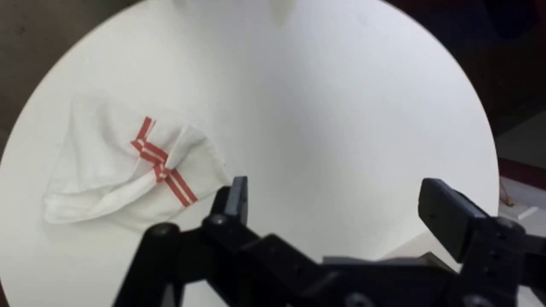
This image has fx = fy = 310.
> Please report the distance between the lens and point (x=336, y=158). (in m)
0.533 m.
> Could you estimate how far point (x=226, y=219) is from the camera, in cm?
11.4 cm.
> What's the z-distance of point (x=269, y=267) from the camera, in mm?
85 mm.
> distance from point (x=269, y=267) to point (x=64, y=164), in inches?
19.6 in.
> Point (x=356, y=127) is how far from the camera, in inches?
20.7 in.
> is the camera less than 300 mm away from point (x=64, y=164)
No.
